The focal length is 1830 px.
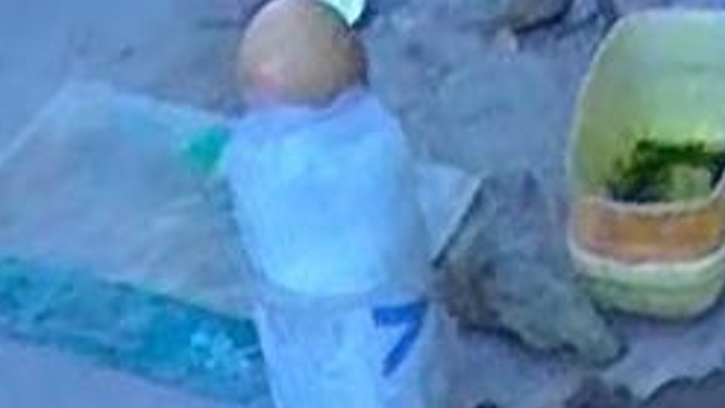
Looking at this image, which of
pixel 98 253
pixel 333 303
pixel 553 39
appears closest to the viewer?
pixel 333 303

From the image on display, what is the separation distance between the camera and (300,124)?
0.61 m

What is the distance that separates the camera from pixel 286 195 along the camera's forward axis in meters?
0.64

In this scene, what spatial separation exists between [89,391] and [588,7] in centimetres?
34.6

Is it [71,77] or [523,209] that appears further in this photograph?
[71,77]

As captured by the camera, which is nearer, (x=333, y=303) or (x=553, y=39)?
(x=333, y=303)

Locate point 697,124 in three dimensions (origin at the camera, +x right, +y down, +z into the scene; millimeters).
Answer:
(157, -37, 850)

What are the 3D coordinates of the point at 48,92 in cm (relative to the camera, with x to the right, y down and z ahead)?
(-16.0, -5.8, 95.4)

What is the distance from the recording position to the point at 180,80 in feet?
3.04

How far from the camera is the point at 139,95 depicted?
93.7cm

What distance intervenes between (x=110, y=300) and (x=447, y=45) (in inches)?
10.99

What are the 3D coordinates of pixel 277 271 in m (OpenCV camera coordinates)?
(-0.030, 0.024, 0.669)

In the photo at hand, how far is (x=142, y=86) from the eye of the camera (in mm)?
935

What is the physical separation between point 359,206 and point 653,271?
6.24 inches

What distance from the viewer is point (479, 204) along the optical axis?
83.9 cm

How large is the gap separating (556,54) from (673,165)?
0.417 feet

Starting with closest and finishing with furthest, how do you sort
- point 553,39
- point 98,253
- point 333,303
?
point 333,303 → point 98,253 → point 553,39

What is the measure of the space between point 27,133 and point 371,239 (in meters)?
0.35

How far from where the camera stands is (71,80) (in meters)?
0.96

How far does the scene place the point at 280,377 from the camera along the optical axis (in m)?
0.69

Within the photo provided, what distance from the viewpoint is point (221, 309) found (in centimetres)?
80.8

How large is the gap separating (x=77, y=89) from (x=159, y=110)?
0.06m
